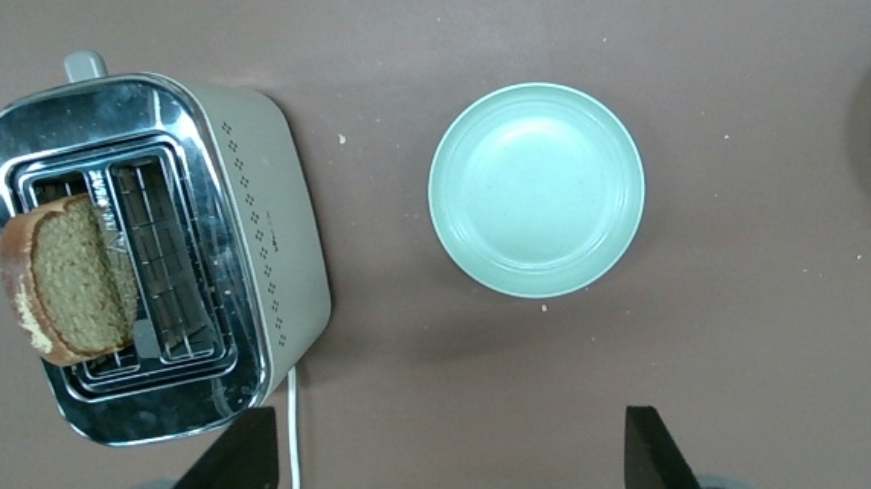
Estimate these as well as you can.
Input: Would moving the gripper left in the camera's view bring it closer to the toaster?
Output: Yes.
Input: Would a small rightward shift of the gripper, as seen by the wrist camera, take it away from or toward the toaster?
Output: Away from.
